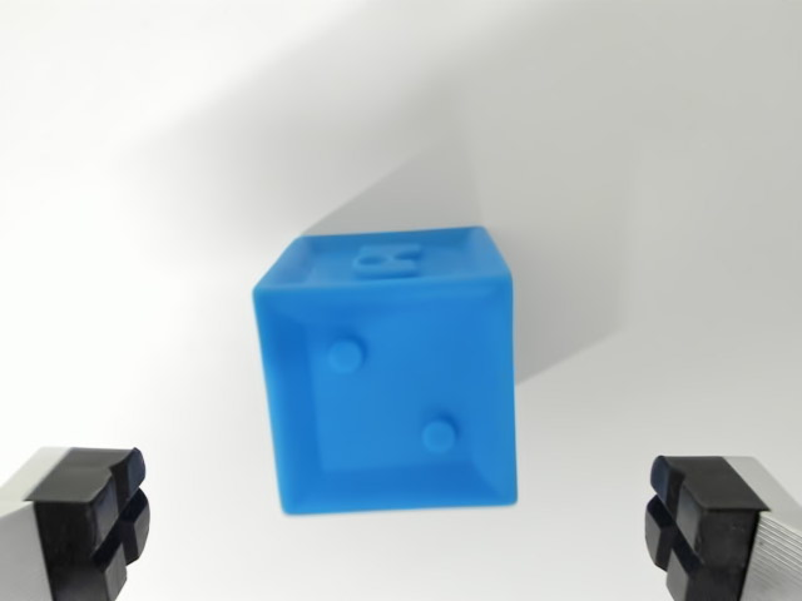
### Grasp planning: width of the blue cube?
5.2 cm.

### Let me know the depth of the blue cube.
13.2 cm.

